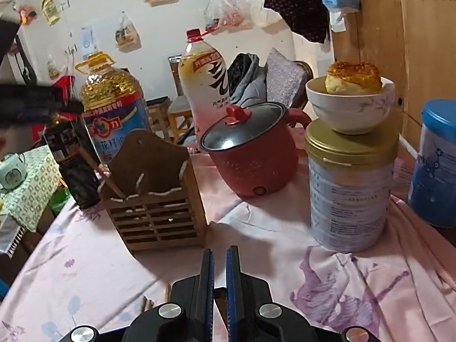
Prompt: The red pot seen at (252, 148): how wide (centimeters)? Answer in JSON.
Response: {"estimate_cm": 16.7}

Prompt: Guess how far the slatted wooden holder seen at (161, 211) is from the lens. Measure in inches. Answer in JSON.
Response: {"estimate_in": 16.6}

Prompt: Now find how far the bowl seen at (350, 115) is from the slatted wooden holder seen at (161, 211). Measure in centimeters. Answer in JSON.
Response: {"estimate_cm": 30.0}

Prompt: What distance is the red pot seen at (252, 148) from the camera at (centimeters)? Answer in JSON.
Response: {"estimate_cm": 44.7}

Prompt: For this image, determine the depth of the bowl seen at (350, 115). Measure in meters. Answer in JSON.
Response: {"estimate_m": 0.283}

